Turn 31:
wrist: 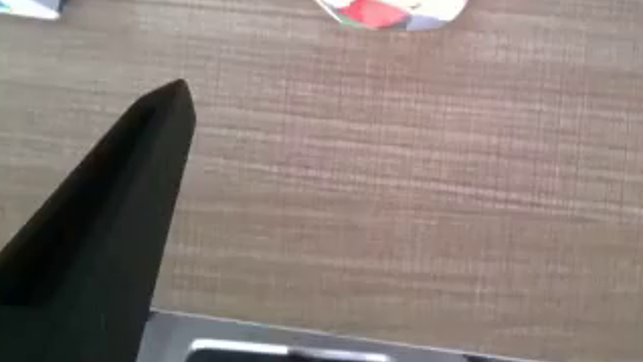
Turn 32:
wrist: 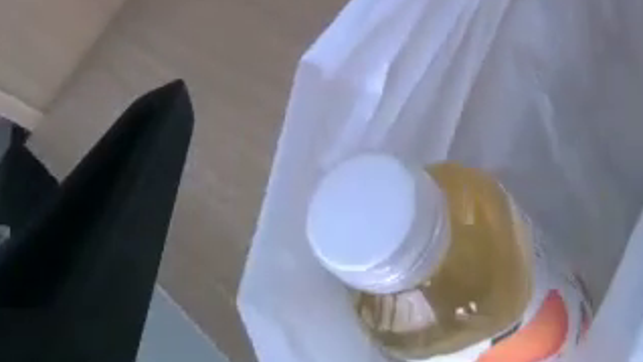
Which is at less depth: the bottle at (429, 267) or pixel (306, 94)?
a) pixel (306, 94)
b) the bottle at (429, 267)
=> b
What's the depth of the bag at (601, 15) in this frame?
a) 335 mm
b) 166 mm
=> a
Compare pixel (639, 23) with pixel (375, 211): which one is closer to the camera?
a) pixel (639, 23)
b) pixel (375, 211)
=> b
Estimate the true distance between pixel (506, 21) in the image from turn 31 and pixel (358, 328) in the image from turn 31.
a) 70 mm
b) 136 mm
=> b
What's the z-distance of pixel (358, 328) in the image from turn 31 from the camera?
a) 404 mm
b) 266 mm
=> b
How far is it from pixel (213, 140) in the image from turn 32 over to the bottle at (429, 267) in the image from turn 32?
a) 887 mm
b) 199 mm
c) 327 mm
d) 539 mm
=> c
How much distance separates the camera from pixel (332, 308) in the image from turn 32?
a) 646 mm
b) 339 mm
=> b
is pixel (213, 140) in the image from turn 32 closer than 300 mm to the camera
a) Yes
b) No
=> b
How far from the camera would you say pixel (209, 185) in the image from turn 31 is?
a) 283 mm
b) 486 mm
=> a
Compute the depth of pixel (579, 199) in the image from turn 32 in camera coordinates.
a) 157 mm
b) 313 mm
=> b
